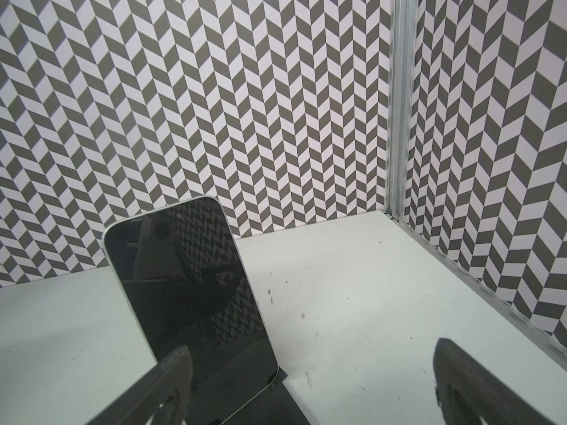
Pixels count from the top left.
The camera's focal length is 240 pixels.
measured depth of point x=172, y=282 = 16.2 cm
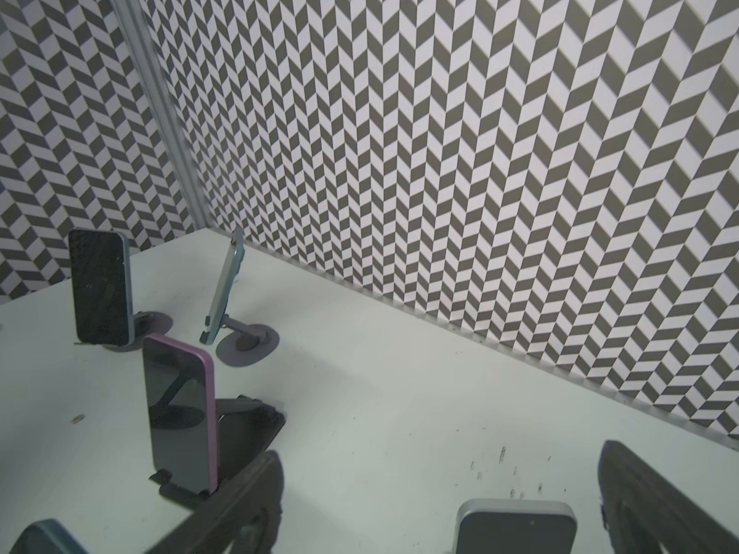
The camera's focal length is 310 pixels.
measured depth of point x=427, y=95 = 41.3 cm
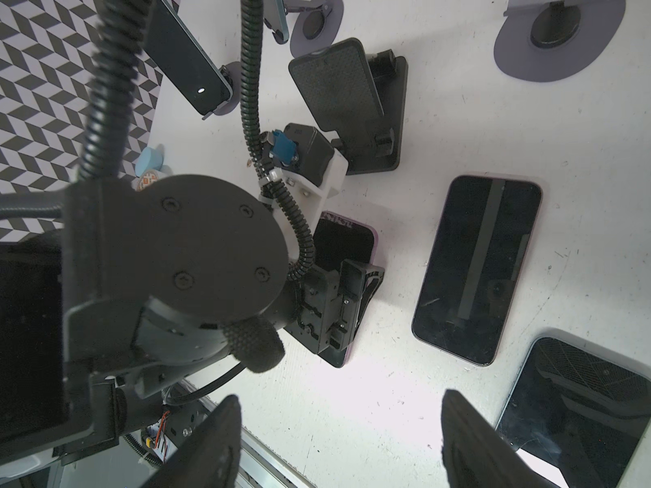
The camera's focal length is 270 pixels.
measured depth of point x=171, y=113 = 55.8 cm
